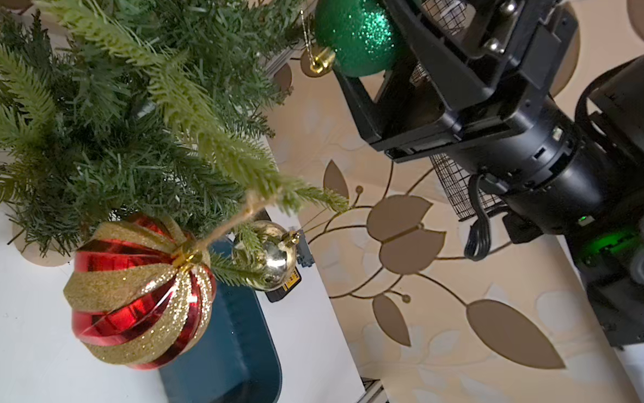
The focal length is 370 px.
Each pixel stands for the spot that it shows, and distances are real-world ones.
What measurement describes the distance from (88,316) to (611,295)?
0.321m

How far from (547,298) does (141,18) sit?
710 mm

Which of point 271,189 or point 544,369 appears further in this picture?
point 544,369

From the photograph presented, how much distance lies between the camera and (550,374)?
0.679m

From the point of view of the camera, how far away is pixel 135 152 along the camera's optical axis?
22.9cm

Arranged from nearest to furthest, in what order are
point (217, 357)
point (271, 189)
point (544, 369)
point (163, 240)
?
1. point (271, 189)
2. point (163, 240)
3. point (217, 357)
4. point (544, 369)

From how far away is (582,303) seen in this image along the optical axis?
2.160 feet

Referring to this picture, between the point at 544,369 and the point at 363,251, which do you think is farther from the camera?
the point at 363,251

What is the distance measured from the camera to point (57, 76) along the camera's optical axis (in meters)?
0.205

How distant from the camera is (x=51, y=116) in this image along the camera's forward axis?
0.673 ft

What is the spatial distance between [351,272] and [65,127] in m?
0.702

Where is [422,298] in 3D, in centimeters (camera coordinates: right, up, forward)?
(19.1, -18.4, 77.3)

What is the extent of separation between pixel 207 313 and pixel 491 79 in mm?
182

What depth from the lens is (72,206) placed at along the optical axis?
213 millimetres

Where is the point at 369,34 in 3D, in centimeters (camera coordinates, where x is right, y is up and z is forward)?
(2.3, 8.6, 22.2)

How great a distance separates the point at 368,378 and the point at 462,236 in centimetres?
35.8

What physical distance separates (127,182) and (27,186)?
68 millimetres

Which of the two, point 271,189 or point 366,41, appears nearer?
point 271,189

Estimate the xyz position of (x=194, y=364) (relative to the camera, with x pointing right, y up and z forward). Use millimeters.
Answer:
(-175, -212, 464)

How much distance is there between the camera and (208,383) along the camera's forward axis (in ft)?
1.540

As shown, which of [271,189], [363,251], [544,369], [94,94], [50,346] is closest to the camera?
[271,189]

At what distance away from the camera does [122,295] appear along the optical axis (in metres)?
0.140

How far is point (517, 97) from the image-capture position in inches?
8.62
